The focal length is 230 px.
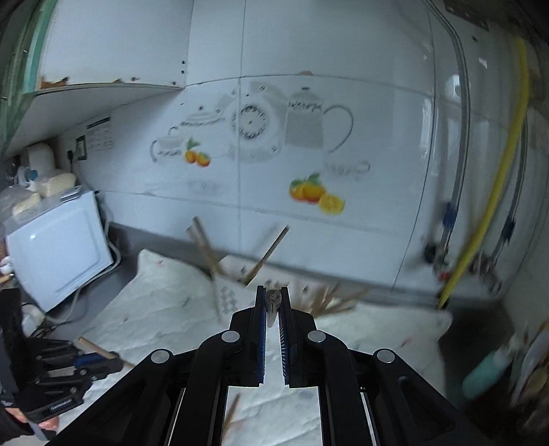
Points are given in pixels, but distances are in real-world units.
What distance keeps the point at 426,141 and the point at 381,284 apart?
0.283 m

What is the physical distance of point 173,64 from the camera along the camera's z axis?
1.050 ft

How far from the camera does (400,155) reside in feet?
1.023

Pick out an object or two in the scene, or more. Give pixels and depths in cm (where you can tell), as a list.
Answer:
- white microwave [61,244]
- holder [229,292]: 37.1 cm

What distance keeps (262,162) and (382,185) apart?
210mm

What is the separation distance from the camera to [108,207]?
59.4 cm

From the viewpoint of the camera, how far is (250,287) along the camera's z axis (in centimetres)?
34.8

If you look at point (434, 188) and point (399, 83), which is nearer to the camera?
point (399, 83)

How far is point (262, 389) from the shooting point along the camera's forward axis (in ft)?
0.993

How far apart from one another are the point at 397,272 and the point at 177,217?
499 millimetres

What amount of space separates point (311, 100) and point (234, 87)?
0.460ft

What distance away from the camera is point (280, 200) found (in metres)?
0.409

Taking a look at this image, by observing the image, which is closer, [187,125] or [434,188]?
[434,188]

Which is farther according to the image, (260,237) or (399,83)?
(260,237)

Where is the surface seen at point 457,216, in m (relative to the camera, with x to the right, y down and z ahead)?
(0.325, -0.018, 0.304)

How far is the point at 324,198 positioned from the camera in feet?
1.250

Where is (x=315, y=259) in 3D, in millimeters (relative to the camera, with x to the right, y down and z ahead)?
(80, 71, 433)

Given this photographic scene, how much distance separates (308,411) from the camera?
26.3cm
